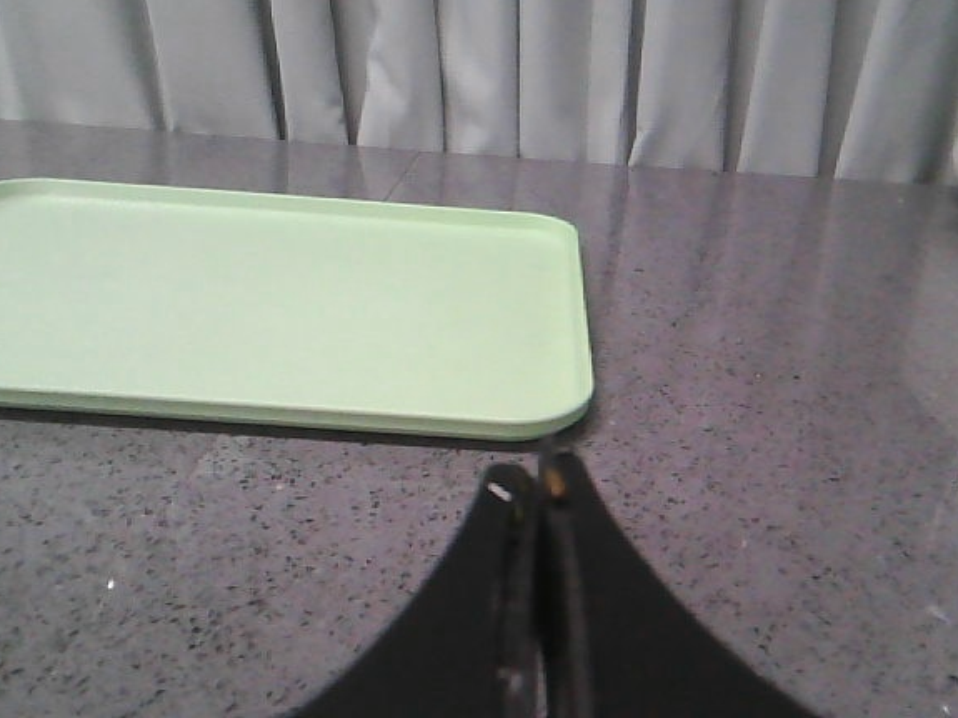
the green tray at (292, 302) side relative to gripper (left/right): left
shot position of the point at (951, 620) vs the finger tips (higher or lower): lower
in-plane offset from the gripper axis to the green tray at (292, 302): left: 11.8 cm and down: 7.4 cm
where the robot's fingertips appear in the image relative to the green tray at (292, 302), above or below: below
